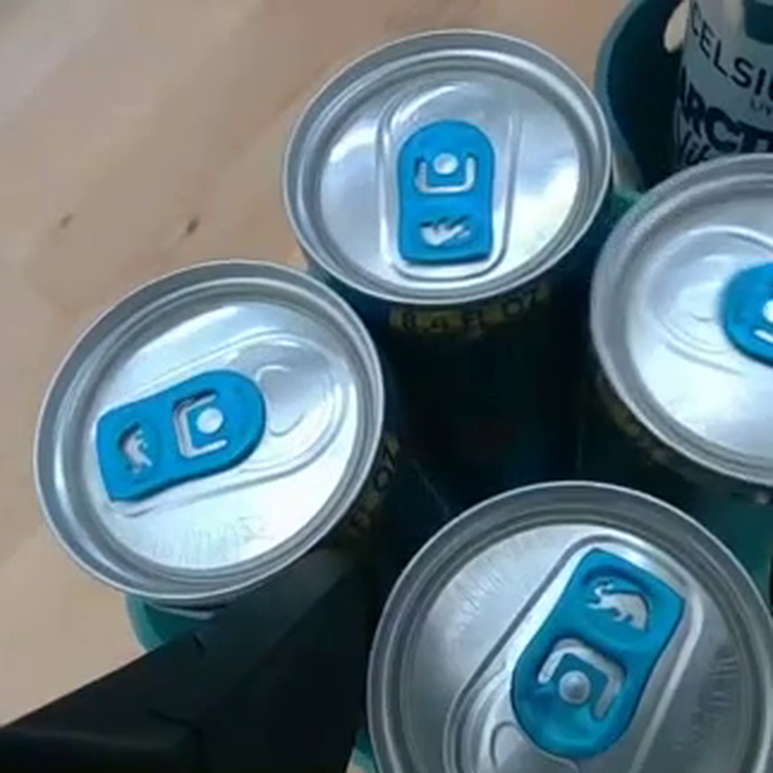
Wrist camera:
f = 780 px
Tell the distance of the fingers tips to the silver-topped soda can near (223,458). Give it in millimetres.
51 millimetres
